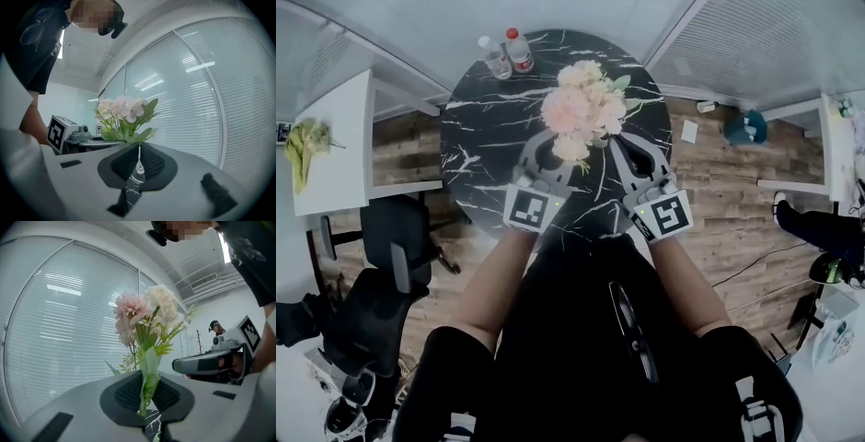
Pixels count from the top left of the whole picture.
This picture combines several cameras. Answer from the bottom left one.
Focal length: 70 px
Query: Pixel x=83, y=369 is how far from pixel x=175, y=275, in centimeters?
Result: Around 322.5 centimeters.
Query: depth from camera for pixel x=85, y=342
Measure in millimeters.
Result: Roughly 473 millimeters from the viewpoint.
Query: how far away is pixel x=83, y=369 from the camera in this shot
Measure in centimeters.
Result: Approximately 41.4 centimeters.
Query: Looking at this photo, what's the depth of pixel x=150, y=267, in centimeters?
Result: Approximately 144.3 centimeters.
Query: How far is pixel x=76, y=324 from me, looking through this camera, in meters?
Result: 0.454 meters or so.
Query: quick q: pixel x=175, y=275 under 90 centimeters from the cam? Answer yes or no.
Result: No.
